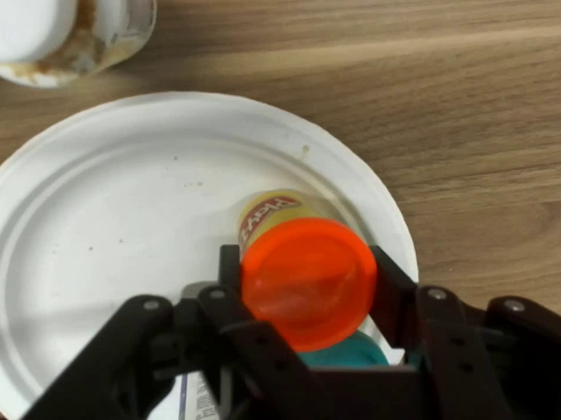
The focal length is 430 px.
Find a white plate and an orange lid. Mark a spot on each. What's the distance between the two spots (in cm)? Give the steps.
White plate: at (100, 219), depth ≈ 19.9 cm
Orange lid: at (308, 269), depth ≈ 15.1 cm
Difference in the image plane ≈ 8.8 cm
Depth difference = 19.9 - 15.1 = 4.8 cm
Distance = √(difference in the image plane² + depth difference²) = √(8.8² + 4.8²) = 10.0 cm
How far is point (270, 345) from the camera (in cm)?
9.4
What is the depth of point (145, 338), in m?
0.104
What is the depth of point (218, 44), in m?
0.174
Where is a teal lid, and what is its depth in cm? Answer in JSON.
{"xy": [355, 352], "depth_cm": 16.9}
